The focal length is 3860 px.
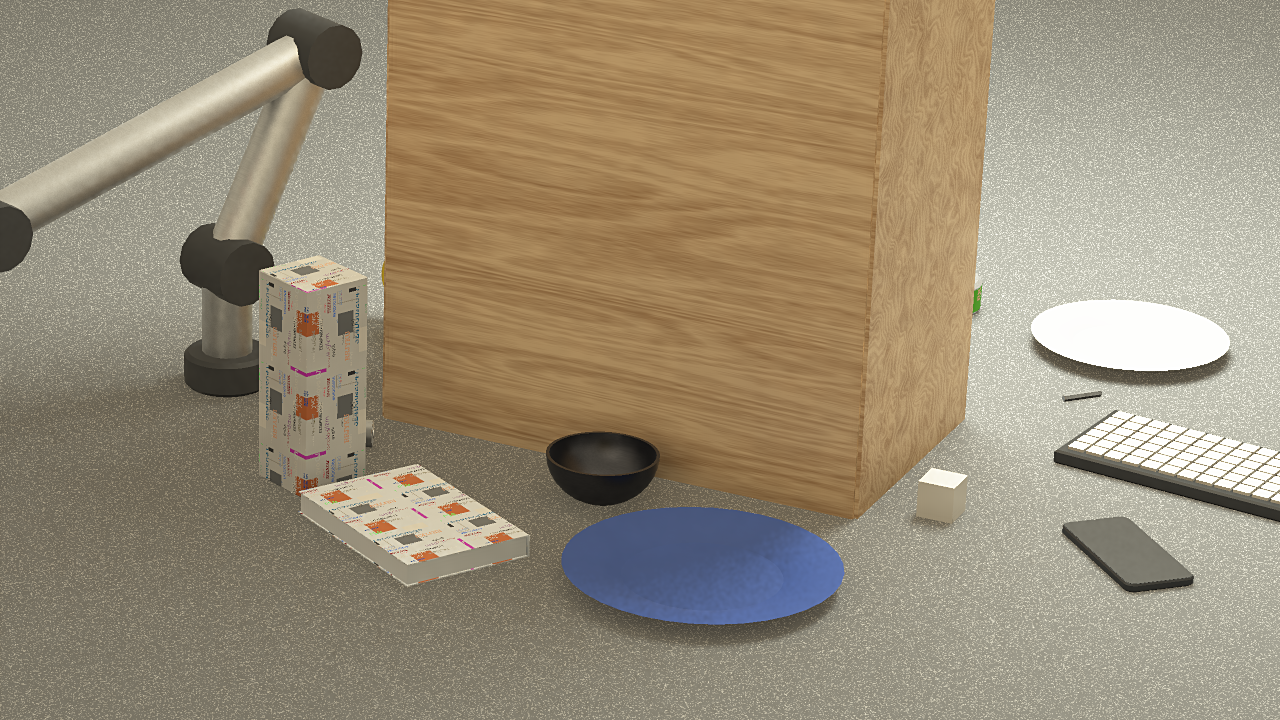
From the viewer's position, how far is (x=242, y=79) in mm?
3675

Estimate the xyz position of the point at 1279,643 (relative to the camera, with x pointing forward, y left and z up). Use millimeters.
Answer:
(3319, -550, -244)

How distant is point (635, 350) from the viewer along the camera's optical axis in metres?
3.57

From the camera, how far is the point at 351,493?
3494mm

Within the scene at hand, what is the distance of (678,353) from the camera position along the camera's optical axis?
11.666 ft

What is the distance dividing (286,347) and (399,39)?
0.31 m

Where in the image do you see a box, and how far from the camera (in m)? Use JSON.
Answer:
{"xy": [312, 373], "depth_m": 3.487}

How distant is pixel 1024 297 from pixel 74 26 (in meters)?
1.43

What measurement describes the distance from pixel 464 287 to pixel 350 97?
3.533 ft

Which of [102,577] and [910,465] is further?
[910,465]

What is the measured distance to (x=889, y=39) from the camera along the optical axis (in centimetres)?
337.3

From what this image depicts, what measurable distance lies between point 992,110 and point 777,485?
126.5 centimetres

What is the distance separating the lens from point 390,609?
3317 mm

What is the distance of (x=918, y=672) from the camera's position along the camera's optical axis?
3.24m

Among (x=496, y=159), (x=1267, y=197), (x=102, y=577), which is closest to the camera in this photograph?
(x=102, y=577)

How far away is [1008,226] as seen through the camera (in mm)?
4310

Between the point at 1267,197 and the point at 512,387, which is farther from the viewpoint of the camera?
the point at 1267,197

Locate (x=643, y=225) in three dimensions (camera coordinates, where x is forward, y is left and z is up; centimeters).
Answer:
(352.8, -0.3, 12.3)
